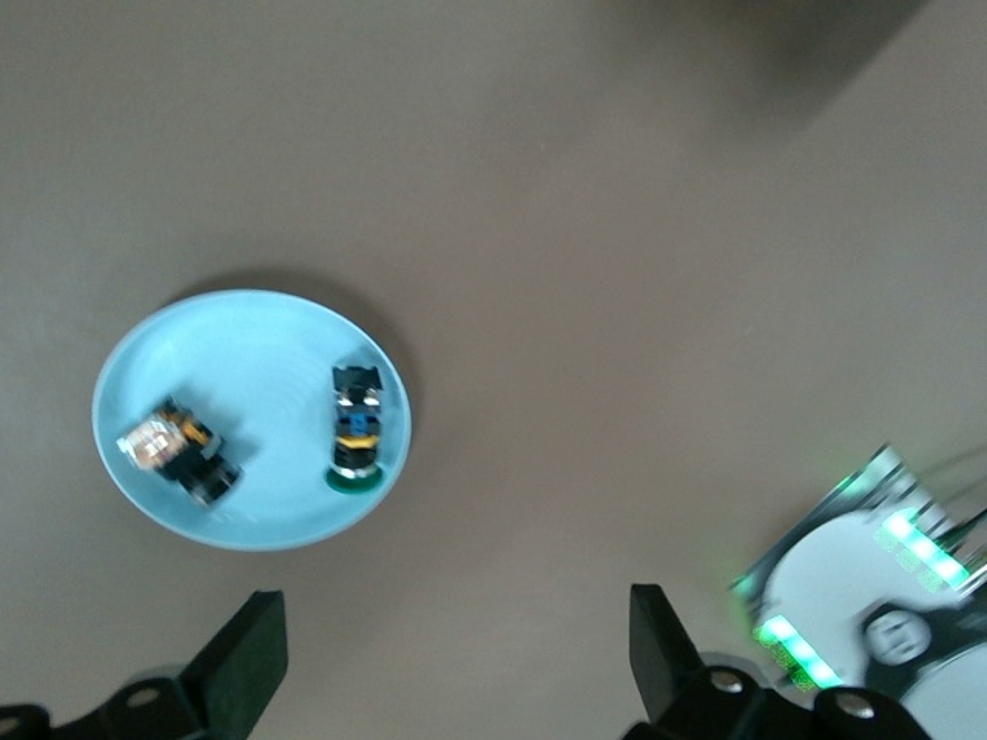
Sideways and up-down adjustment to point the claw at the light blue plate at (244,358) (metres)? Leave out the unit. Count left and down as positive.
0.147, -0.055
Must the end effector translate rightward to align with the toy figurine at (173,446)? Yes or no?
No.
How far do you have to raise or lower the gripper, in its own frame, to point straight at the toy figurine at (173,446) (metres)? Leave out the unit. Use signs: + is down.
-0.004
